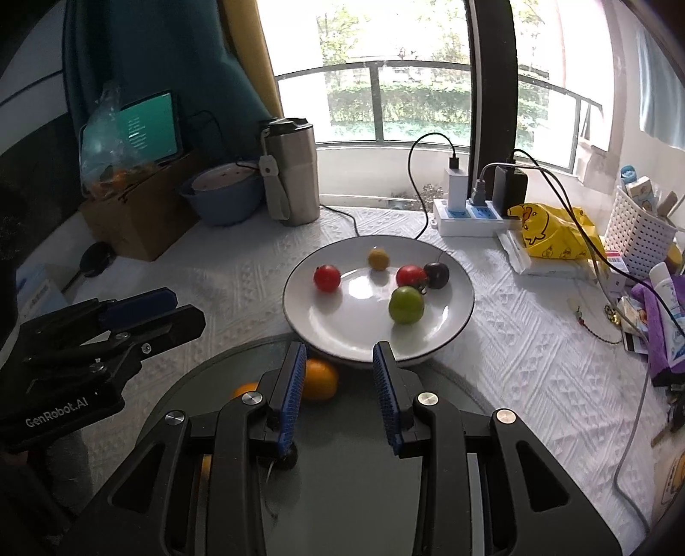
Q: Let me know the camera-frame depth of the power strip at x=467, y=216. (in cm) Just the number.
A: 32.8
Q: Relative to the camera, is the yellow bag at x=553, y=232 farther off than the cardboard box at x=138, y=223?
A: No.
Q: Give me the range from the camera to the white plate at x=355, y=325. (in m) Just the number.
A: 0.238
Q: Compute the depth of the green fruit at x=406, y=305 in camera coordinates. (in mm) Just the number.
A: 214
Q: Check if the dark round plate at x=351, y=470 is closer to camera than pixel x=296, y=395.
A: No.
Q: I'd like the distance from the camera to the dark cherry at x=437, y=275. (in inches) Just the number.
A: 9.8
